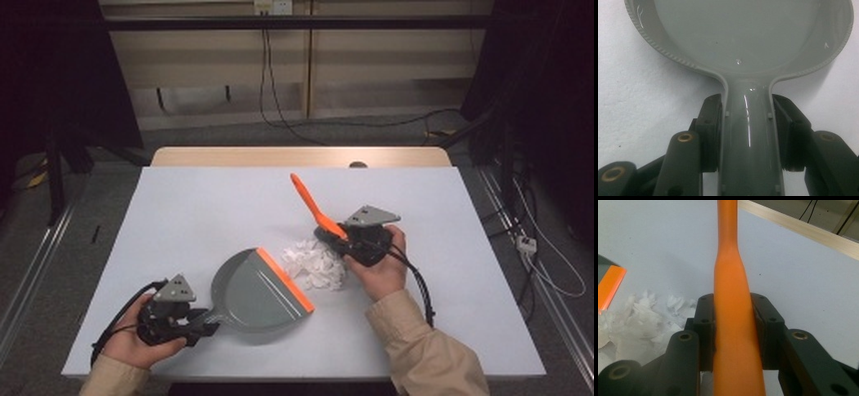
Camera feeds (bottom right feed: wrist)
In this image, the scraps @ x=632, y=322 is behind the handle @ x=732, y=301 by roughly 5.5 cm.
Of the two, the spot at x=801, y=279 and the spot at x=599, y=351, the farther is the spot at x=801, y=279.
The spot at x=811, y=282 has a depth from the camera of 22.7 cm.
Of the spot at x=746, y=256 and the spot at x=637, y=295, the one sitting further away is the spot at x=746, y=256.
